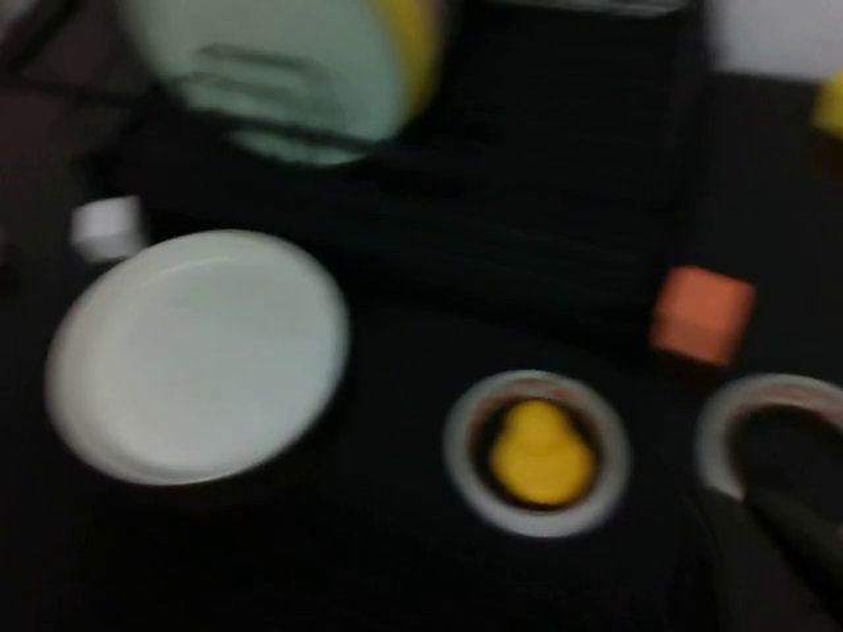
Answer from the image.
**Question:** To pick up the plate, how wide is it across? Report lengths in meters. Answer in JSON.
**Answer:** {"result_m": 0.198}

**Question:** What depth would a depth sensor at the camera report for the empty tape roll? Report lengths in meters. Answer in JSON.
**Answer:** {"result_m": 0.432}

**Question:** Guess how far the plate is from the lens. Report lengths in meters. Answer in JSON.
**Answer:** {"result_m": 0.526}

